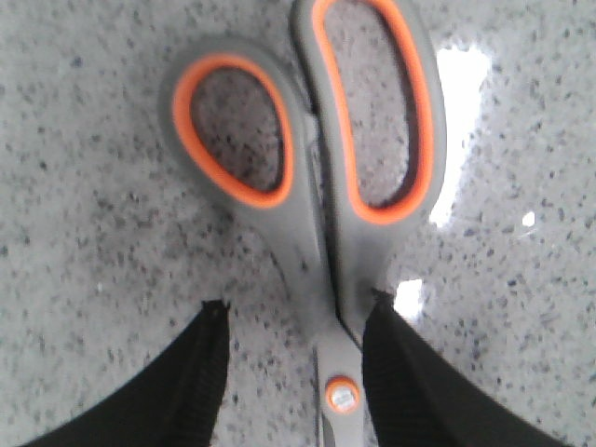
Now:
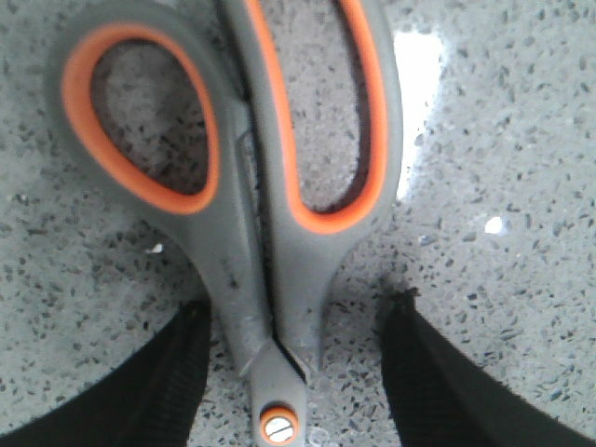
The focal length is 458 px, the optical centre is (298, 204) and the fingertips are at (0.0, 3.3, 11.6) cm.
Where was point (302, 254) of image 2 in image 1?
[361, 243]
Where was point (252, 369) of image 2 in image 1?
[319, 344]
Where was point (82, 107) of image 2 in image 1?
[186, 122]
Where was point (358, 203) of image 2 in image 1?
[408, 199]
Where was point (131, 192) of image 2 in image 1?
[220, 190]
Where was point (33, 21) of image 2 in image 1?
[147, 54]
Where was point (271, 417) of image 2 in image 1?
[335, 387]
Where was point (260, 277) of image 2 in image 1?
[325, 263]
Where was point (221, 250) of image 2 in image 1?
[293, 240]
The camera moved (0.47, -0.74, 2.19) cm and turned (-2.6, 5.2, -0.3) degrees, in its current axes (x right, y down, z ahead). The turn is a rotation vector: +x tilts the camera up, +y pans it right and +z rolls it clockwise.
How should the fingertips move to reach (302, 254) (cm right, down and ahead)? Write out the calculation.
Match in image 1: (361, 243)
Lens distortion: small
With the camera's turn undone = (361, 243) rotated by (2.6, -5.2, 0.3) degrees = (319, 222)
Disparity in y = 222 - 254 = -32 px
Pixels from centre = 222 - 204 = 18 px
Depth = (focal length · move down - pixels from centre · move ahead) / disparity = (458 · (-0.74) - 18 · 2.19) / (-32) = (-338.92 - 39.42) / (-32) = -378.34 / (-32) = 11.8 cm
Right of the camera = (x - centre x) · depth / focal length = (302 - 298) · 11.8 / 458 = 0.1 cm
Down from the camera = (y - centre y) · depth / focal length = (254 - 204) · 11.8 / 458 = 1.3 cm
From the fingertips = (right, down, depth) - fingertips = (0.1, 1.3, 11.8) - (0.0, 3.3, 11.6) = (0.1, -2.0, 0.2) cm
Between the fingers? no
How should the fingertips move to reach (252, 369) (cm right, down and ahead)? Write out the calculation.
Match in image 1: (319, 344)
Lens distortion: small
With the camera's turn undone = (319, 344) rotated by (2.6, -5.2, 0.3) degrees = (277, 322)
Disparity in y = 322 - 369 = -47 px
Pixels from centre = 322 - 204 = 118 px
Depth = (focal length · move down - pixels from centre · move ahead) / disparity = (458 · (-0.74) - 118 · 2.19) / (-47) = (-338.92 - 258.42) / (-47) = -597.34 / (-47) = 12.7 cm
Right of the camera = (x - centre x) · depth / focal length = (252 - 298) · 12.7 / 458 = -1.3 cm
Down from the camera = (y - centre y) · depth / focal length = (369 - 204) · 12.7 / 458 = 4.6 cm
From the fingertips = (right, down, depth) - fingertips = (-1.3, 4.6, 12.7) - (0.0, 3.3, 11.6) = (-1.3, 1.3, 1.1) cm
Between the fingers? maybe
